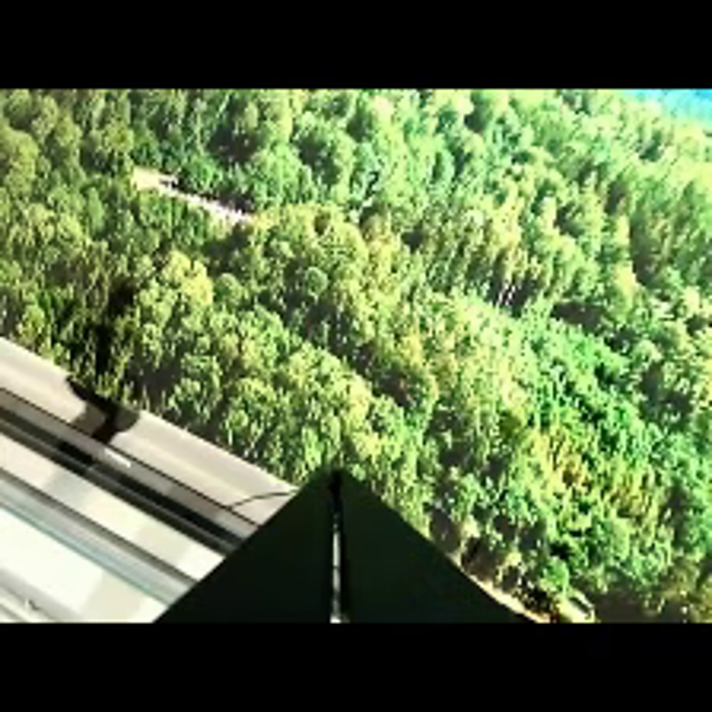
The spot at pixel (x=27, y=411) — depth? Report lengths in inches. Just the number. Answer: 22.8
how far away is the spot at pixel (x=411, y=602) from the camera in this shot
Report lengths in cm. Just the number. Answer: 10.4
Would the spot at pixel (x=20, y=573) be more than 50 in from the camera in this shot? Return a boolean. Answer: false
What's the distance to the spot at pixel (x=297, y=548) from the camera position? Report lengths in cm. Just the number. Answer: 12.3
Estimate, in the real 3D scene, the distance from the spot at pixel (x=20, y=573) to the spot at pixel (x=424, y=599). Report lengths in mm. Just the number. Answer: 550
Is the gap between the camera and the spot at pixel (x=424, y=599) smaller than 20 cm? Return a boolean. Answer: true
